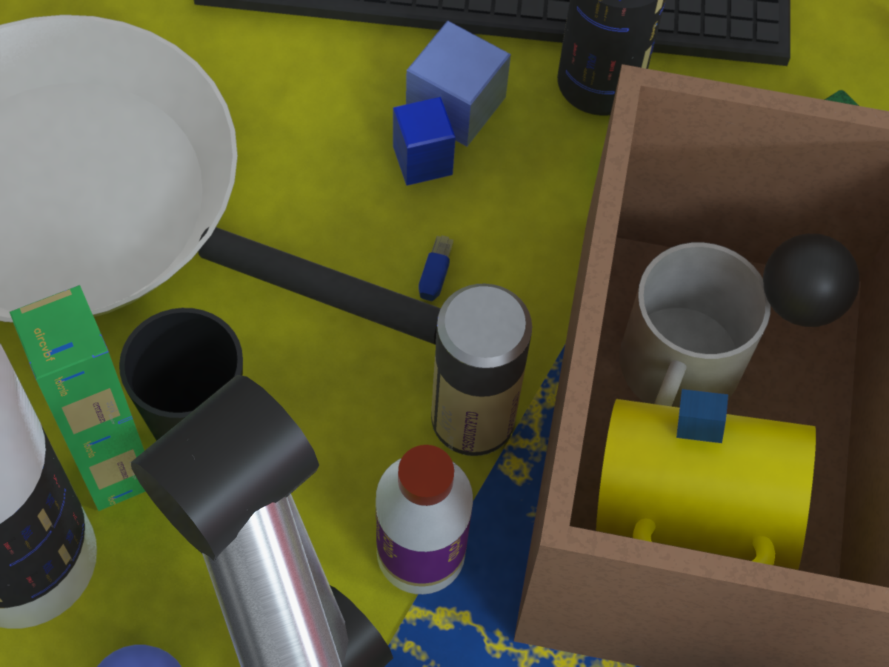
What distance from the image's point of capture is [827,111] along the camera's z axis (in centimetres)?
86.6

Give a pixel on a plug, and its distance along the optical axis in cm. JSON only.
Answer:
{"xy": [435, 269], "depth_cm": 99.0}

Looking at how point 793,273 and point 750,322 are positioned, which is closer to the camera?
point 793,273

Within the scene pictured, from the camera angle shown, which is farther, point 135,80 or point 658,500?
point 135,80

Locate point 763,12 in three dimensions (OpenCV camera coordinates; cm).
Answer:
(23.2, -23.3, 109.5)

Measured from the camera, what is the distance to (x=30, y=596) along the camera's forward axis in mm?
844

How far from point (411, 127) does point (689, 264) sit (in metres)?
0.21

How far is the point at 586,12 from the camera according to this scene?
978mm

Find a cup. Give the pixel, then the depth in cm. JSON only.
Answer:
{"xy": [178, 364], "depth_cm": 90.0}

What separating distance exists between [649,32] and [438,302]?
0.741 ft

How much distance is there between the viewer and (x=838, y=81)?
3.577 feet

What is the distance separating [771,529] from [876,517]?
7.6 centimetres

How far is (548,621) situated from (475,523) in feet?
0.33

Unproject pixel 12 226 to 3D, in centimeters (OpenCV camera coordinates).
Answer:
(-28.8, -7.2, 100.5)

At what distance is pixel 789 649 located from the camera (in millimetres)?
807

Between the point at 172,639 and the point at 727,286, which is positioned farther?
the point at 727,286

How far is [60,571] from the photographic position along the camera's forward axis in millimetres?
847

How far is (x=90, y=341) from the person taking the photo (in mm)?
764

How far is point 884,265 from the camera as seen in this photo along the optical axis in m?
0.95
